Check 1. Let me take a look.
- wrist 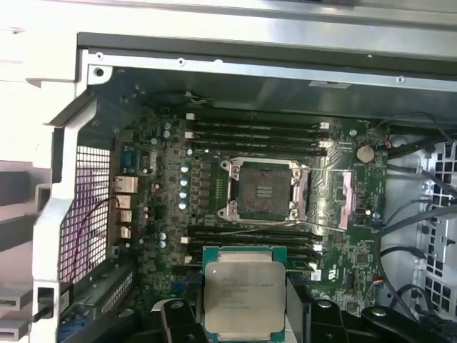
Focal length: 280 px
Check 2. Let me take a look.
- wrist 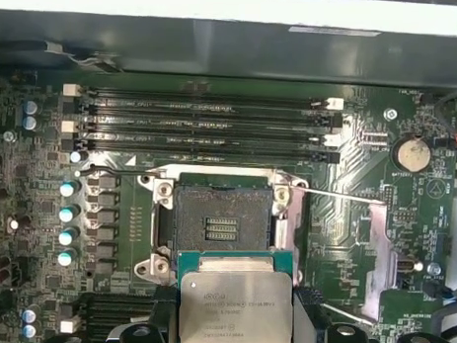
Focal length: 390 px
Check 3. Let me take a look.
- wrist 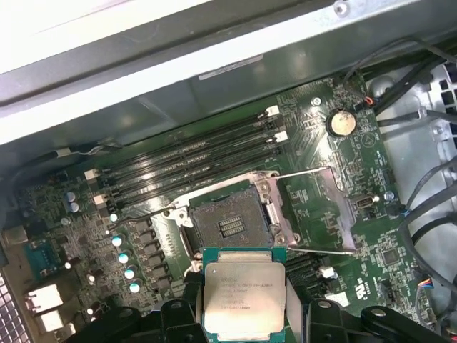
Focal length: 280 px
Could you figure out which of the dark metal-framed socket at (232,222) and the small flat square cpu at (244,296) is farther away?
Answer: The dark metal-framed socket.
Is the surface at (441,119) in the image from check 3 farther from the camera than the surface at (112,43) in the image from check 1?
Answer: Yes.
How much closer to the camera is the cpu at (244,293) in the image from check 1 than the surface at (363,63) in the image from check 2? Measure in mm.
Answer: 41mm.
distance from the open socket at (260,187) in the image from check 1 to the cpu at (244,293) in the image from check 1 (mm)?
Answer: 190mm.
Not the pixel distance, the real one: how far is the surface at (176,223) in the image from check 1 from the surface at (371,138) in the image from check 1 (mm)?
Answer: 250mm.
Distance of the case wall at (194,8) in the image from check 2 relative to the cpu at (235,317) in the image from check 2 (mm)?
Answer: 109mm.
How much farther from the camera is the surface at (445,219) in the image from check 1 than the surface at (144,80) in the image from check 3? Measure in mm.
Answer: 171mm.
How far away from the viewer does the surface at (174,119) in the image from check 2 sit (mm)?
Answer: 233mm.
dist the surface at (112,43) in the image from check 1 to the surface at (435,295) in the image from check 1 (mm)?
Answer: 415mm.
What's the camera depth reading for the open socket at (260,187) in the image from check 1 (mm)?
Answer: 327mm.
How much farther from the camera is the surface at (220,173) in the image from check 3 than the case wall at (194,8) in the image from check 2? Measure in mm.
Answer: 151mm.
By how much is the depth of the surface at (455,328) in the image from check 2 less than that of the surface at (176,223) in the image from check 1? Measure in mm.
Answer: 64mm.
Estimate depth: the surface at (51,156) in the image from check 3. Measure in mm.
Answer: 183mm.
